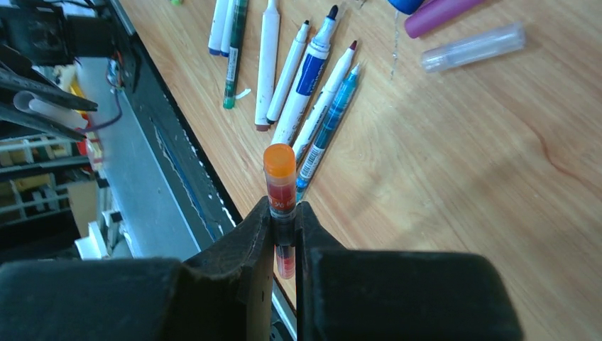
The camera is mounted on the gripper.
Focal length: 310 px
Prompt: Estimate how far from the lens the spot at (551, 69) is. Use cm. Number only.
Response: 12.4

Prompt: Would you say the spot at (537, 128) sits under 30 cm away from the camera? Write 1 for yes and 0 for no.
Response: 1

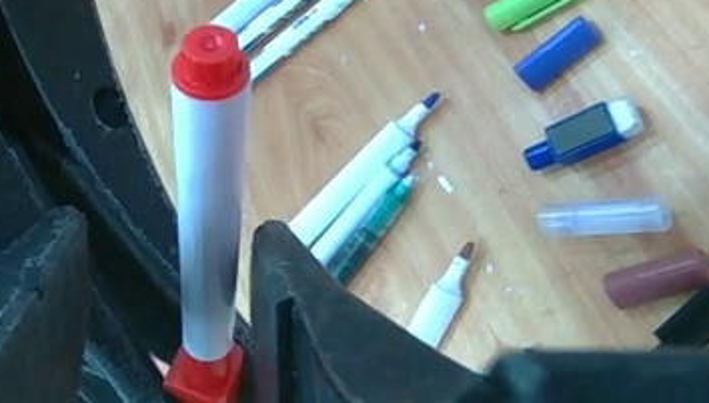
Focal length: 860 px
Prompt: Estimate how far from the lens the spot at (699, 121) is. Use cm. Number only.
Response: 30.4

Prompt: Would you say the spot at (335, 347) sits under 5 cm away from the camera? Write 1 for yes and 0 for no.
Response: 0

